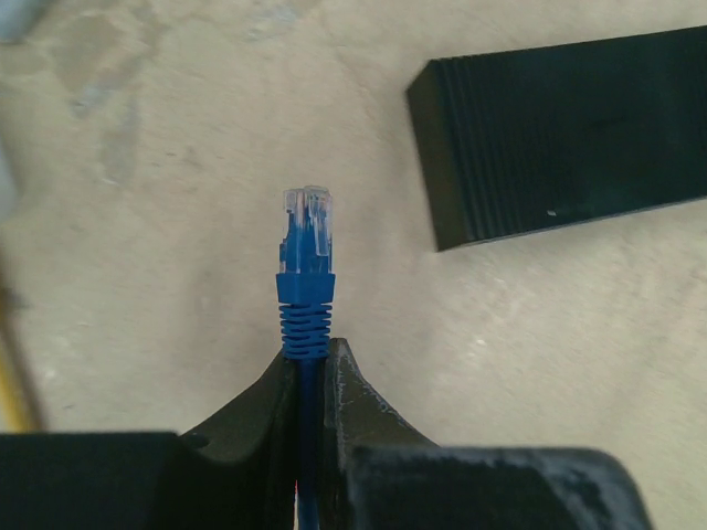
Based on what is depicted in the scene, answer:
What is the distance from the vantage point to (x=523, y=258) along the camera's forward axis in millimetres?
195

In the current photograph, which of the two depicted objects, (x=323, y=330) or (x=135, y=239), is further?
(x=135, y=239)

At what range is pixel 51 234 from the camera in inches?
6.49

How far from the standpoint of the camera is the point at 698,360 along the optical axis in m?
0.206

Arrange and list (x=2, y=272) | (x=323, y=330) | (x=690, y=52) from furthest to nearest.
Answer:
1. (x=690, y=52)
2. (x=2, y=272)
3. (x=323, y=330)

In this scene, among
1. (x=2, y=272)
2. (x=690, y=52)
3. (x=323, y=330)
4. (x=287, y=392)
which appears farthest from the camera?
(x=690, y=52)

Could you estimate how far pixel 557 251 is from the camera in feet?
0.648

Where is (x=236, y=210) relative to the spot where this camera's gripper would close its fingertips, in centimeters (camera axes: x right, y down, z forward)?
(-3.3, -4.6, 2.9)

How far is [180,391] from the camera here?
0.554 feet

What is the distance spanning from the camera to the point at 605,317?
0.199m

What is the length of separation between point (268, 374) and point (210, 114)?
0.112m

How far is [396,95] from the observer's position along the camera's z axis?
0.623 ft

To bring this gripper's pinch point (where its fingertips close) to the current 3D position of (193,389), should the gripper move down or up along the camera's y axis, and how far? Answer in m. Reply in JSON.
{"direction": "down", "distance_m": 0.019}

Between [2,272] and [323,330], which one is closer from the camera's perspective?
[323,330]

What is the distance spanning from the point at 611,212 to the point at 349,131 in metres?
0.102

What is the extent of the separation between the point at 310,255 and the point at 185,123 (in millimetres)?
92

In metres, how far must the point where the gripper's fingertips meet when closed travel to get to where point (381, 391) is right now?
0.046

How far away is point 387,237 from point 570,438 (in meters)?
0.111

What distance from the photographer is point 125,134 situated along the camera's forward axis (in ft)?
0.562

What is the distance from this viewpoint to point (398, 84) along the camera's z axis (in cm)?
19.0

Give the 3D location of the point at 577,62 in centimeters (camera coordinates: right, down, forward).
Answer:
(8.2, -7.4, 17.5)

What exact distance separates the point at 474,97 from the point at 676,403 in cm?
15.6

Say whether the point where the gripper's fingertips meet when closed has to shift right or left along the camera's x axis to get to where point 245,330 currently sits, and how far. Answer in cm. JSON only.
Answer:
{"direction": "left", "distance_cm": 2.9}

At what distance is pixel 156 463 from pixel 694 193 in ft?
0.685

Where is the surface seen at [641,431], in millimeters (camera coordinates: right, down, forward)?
(120, 70, 199)

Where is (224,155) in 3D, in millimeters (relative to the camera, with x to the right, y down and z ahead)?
(-48, -41, 177)
